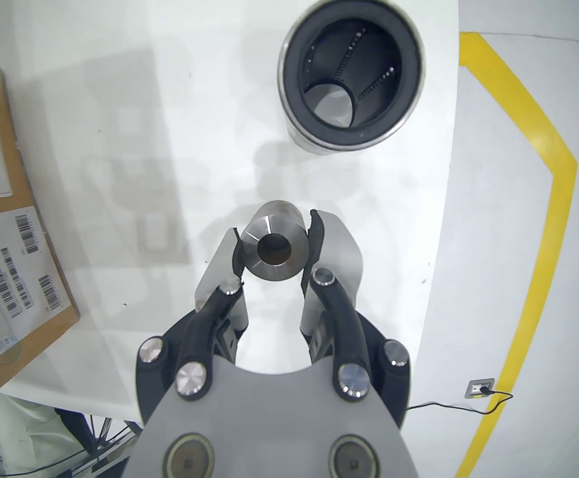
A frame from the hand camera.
**What distance separates the small steel sleeve at (276, 246) from the camera? No need to be exact.**
0.11 meters.

**What distance separates the point at (492, 427) from the camera? No need to be exact.**
0.96 meters.

**What distance separates the larger bearing at (351, 73) from the camera? No need to be exact.**
0.11 meters.

